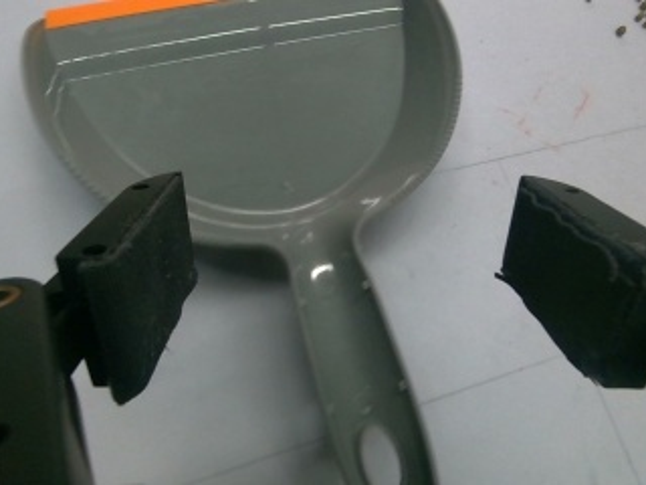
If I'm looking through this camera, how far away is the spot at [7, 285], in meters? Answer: 0.072 meters
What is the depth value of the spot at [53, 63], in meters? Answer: 0.193 meters
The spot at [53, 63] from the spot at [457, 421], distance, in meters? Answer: 0.229 meters
